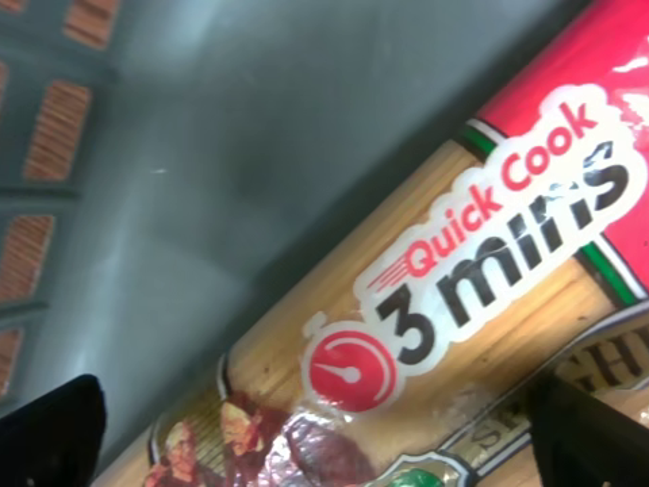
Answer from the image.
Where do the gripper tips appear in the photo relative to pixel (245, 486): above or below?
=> above
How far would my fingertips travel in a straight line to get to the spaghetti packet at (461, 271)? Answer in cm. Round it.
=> 4
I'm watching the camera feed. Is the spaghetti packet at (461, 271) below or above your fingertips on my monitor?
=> above
